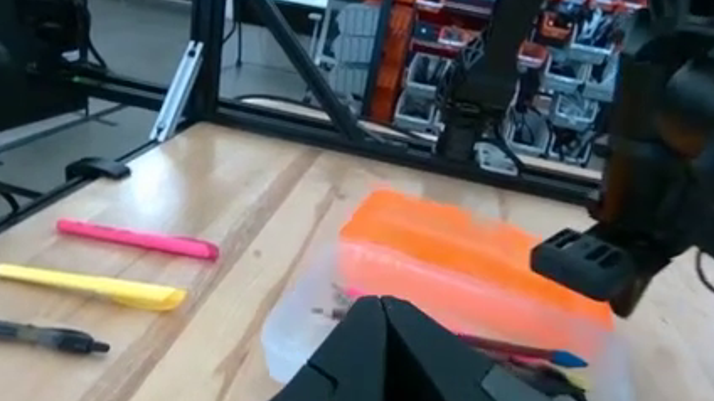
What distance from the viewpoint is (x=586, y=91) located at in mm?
2102

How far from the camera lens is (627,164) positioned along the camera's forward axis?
343mm

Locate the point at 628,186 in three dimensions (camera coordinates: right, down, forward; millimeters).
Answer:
(170, -9, 351)

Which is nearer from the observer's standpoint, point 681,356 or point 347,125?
point 681,356

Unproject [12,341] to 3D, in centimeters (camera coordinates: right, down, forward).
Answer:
(-21.4, 8.7, 32.0)

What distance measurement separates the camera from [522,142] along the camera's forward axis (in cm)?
228.6

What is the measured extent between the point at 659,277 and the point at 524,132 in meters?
1.768

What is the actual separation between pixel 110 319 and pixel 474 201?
453 millimetres

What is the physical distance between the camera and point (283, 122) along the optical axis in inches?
30.71

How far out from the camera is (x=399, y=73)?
258.3 centimetres

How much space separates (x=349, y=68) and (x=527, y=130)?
3.222ft

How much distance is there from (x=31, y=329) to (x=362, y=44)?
2.551 metres

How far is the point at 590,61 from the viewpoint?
6.875 feet

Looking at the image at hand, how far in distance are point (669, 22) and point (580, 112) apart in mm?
1989

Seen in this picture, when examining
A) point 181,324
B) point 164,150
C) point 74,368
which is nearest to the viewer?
point 74,368

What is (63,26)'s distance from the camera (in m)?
0.768

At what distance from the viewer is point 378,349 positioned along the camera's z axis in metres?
0.079

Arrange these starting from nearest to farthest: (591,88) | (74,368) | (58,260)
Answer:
(74,368) < (58,260) < (591,88)

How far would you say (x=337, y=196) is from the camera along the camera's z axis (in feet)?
2.010

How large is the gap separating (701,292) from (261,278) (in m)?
0.441

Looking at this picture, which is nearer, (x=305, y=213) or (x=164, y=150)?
(x=305, y=213)

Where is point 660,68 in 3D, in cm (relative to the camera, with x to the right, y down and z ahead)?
(16.1, -7.0, 30.0)

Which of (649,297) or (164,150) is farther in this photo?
(164,150)
